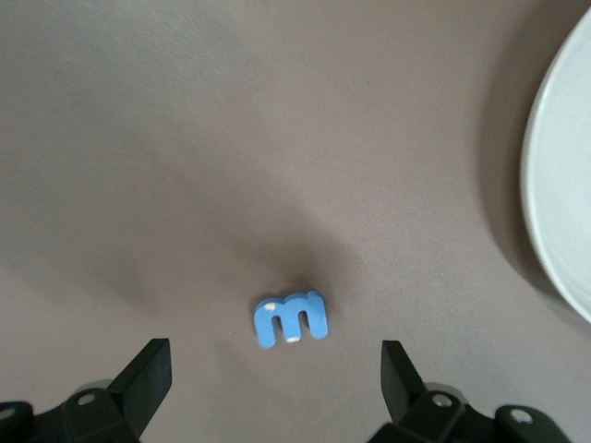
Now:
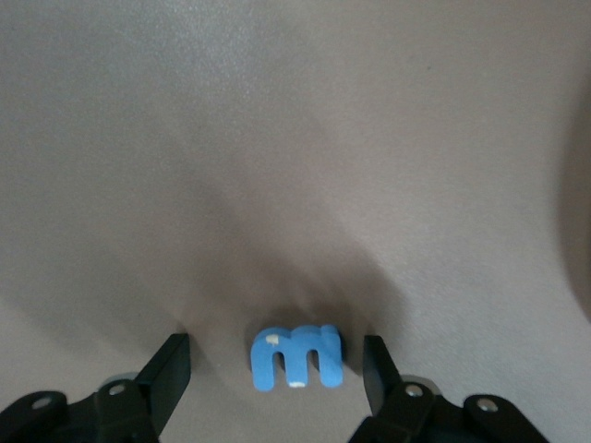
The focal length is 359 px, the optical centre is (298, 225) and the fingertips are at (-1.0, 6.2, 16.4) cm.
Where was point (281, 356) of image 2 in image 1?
[278, 318]
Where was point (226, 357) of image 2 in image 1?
[234, 325]
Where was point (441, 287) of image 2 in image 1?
[397, 252]
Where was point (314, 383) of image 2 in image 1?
[306, 337]
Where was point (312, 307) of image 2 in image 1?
[298, 278]
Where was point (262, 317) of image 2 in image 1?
[260, 290]
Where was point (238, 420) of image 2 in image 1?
[250, 374]
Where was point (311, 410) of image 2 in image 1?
[306, 359]
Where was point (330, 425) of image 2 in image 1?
[322, 369]
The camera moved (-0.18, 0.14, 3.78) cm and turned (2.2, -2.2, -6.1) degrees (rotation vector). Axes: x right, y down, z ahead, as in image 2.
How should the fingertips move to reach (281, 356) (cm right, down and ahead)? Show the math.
In image 1: (278, 318)
Lens distortion: small
Without the rotation = (278, 318) rotated by (-2.2, 2.2, 6.1) degrees = (281, 331)
Parallax in y = 331 − 356 = -25 px
Pixels from centre = 331 − 225 = 106 px
Depth = (focal length × move down − pixels from centre × move ahead) ÷ parallax = (359 × 0.14 − 106 × 3.78) ÷ (-25) = (50.26 − 400.68) ÷ (-25) = -350.42 ÷ (-25) = 14.0 cm
Right of the camera = (x − centre x) × depth ÷ focal length = (281 − 298) × 14.0 ÷ 359 = -0.7 cm
Down from the camera = (y − centre y) × depth ÷ focal length = (356 − 225) × 14.0 ÷ 359 = 5.1 cm
From the fingertips = (right, down, depth) − fingertips = (-0.7, 5.1, 14.0) − (-1.0, 6.2, 16.4) = (0.3, -1.1, -2.4) cm
Between the fingers? maybe
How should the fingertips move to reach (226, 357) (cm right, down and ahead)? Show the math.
In image 1: (234, 325)
Lens distortion: small
Without the rotation = (234, 325) rotated by (-2.2, 2.2, 6.1) degrees = (236, 333)
Parallax in y = 333 − 357 = -24 px
Pixels from centre = 333 − 225 = 108 px
Depth = (focal length × move down − pixels from centre × move ahead) ÷ parallax = (359 × 0.14 − 108 × 3.78) ÷ (-24) = (50.26 − 408.24) ÷ (-24) = -357.98 ÷ (-24) = 14.9 cm
Right of the camera = (x − centre x) × depth ÷ focal length = (226 − 298) × 14.9 ÷ 359 = -3.0 cm
Down from the camera = (y − centre y) × depth ÷ focal length = (357 − 225) × 14.9 ÷ 359 = 5.5 cm
From the fingertips = (right, down, depth) − fingertips = (-3.0, 5.5, 14.9) − (-1.0, 6.2, 16.4) = (-2.0, -0.7, -1.5) cm
Between the fingers? yes
